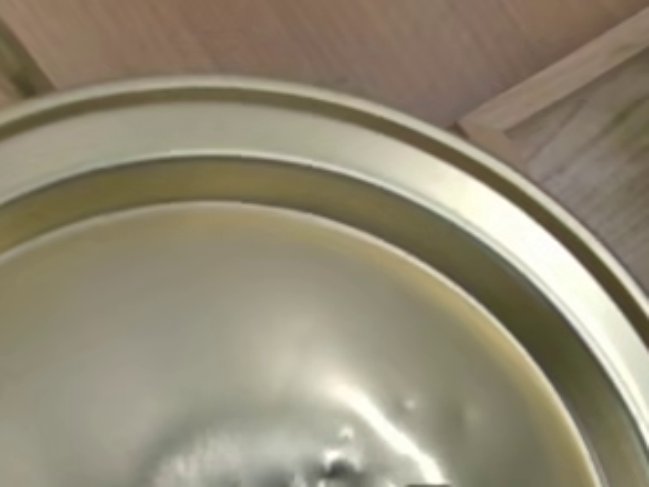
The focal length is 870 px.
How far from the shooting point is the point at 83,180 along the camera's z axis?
0.442ft

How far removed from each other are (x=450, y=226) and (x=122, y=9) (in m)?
0.121

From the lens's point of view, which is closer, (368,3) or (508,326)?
(508,326)

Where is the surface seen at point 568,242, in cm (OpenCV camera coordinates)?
(3.9, 0.0, 14.4)

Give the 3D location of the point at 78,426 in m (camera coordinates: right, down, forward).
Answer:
(-0.037, 0.028, 0.126)

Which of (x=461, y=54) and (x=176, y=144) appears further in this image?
(x=461, y=54)

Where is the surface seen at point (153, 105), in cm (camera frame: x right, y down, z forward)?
(-2.7, -2.1, 13.6)

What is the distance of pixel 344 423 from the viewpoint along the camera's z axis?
132 mm

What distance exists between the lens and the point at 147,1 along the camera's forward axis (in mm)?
226

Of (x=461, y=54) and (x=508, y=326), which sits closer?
(x=508, y=326)

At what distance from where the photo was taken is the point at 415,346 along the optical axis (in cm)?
13.9

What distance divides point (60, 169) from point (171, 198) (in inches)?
0.71

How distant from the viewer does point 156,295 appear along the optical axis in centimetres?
13.5

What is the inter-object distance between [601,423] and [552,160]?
9.9 centimetres

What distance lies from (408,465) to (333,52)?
0.131 metres

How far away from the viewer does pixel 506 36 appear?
0.243 meters

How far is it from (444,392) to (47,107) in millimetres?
76

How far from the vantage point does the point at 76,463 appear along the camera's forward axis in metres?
0.124

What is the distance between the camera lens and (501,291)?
0.144m

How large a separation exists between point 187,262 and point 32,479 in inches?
1.63

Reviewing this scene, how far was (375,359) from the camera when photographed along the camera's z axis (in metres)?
0.137
